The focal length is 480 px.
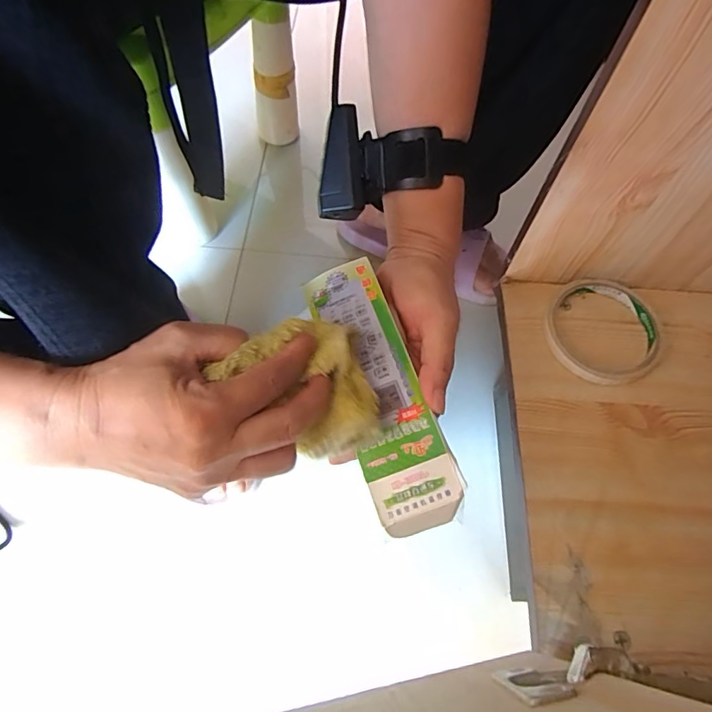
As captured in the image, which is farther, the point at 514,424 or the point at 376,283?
the point at 514,424

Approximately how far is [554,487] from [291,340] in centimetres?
20.2

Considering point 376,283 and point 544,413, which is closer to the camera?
point 376,283

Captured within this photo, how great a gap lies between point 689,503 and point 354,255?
430 millimetres

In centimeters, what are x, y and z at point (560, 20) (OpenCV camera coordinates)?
(15.0, -24.6, 34.9)

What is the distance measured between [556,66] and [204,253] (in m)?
0.431

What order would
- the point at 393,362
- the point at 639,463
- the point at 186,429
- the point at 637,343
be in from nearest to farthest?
the point at 186,429, the point at 393,362, the point at 639,463, the point at 637,343

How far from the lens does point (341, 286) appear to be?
306mm

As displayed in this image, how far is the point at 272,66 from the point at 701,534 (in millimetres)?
649

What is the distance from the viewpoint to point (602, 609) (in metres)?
0.290

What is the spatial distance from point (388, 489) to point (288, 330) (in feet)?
0.336

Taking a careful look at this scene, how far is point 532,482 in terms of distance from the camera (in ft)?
1.048

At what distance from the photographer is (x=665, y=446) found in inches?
13.17

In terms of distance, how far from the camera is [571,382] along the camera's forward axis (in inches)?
13.92

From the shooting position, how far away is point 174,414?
0.211 meters

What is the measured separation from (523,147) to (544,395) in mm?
237

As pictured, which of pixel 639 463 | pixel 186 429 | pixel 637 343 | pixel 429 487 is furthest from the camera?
pixel 637 343

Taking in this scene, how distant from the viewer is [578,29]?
13.80 inches

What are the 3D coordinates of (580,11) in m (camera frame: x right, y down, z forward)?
(0.162, -0.248, 0.342)

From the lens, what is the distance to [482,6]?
0.270m

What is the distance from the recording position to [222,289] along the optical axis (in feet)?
2.133

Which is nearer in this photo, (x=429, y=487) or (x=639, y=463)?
(x=429, y=487)

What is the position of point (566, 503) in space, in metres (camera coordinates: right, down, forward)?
(0.139, 0.097, 0.313)
